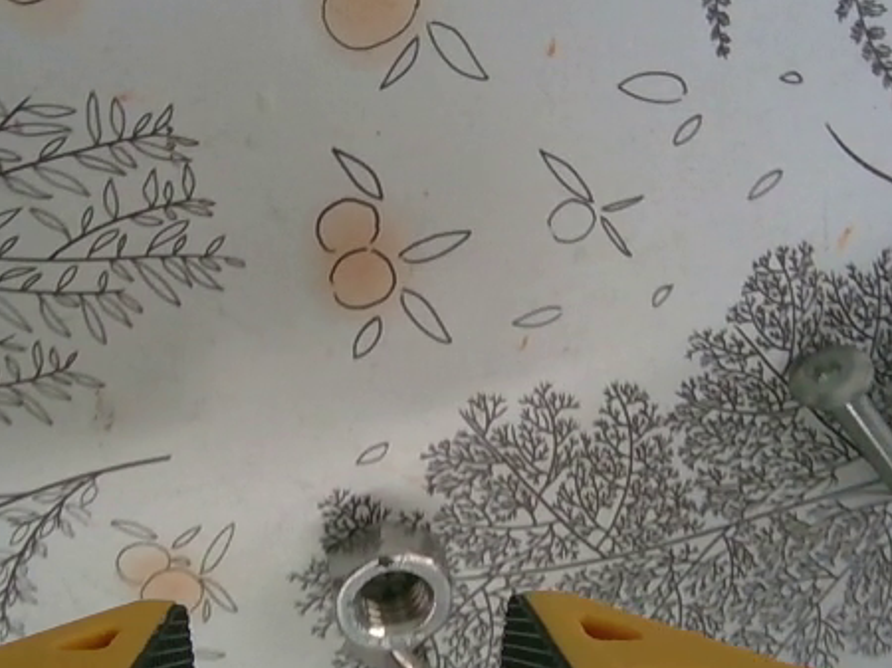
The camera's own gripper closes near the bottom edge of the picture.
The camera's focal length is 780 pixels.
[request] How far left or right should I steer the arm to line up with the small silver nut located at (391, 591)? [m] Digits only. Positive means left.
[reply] -0.007
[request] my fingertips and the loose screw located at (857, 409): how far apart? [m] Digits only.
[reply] 0.088
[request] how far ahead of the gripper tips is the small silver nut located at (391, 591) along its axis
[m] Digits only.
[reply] 0.027
